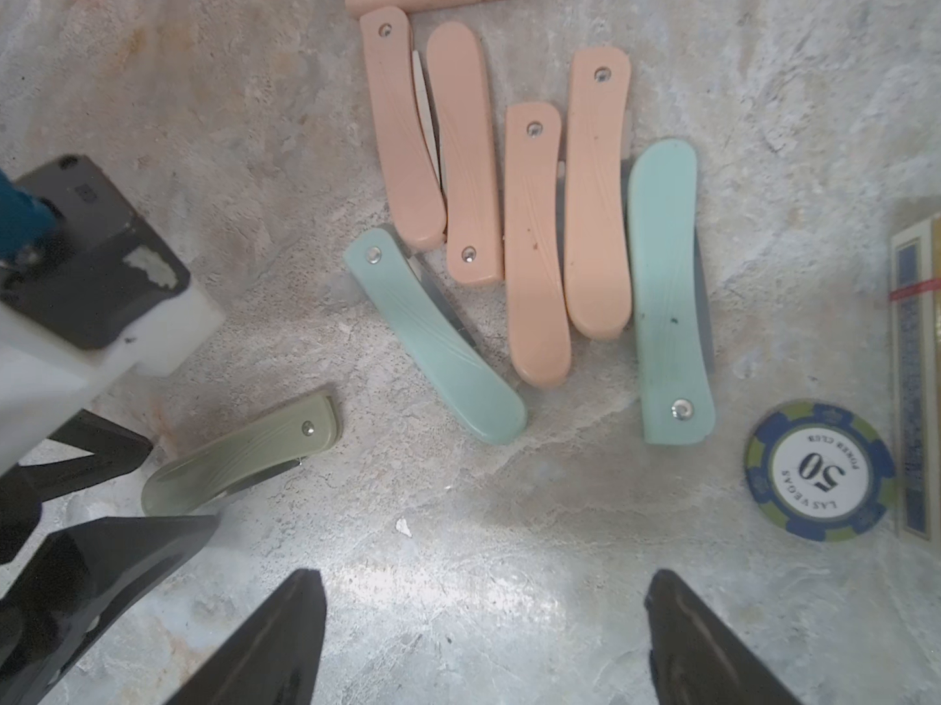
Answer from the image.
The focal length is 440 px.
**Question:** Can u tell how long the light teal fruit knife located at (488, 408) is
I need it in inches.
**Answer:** About 3.8 inches

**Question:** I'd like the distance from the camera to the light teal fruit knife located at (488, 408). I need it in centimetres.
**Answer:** About 15.9 centimetres

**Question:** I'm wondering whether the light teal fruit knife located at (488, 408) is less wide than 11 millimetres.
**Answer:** No

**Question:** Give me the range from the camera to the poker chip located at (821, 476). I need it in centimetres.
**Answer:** About 13.6 centimetres

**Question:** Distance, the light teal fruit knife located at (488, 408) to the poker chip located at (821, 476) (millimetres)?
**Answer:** About 108 millimetres

